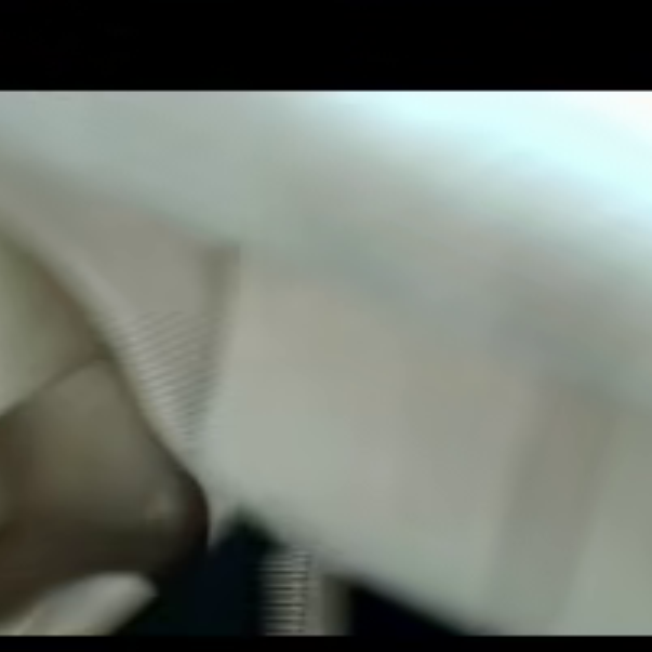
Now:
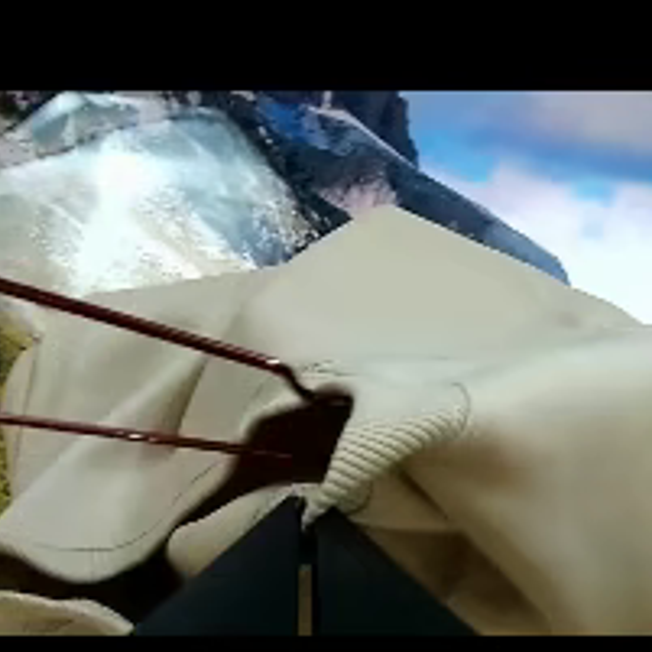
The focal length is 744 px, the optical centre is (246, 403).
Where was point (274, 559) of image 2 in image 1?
on the gripper
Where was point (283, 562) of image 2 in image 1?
on the gripper
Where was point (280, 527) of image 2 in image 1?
on the gripper
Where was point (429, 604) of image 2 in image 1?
on the gripper
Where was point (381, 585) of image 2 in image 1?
on the gripper
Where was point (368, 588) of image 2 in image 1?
on the gripper
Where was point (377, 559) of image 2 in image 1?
on the gripper
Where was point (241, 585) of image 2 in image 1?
on the gripper
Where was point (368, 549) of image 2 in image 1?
on the gripper
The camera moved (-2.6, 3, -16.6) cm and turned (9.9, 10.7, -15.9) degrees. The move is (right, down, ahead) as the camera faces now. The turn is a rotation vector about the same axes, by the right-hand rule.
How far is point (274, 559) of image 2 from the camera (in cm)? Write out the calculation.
Match in image 1: it moves with the camera, so can't triangulate
Depth by eye ≈ 12.9 cm
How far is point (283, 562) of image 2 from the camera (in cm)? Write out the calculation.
Match in image 1: it moves with the camera, so can't triangulate
Depth by eye ≈ 13.0 cm
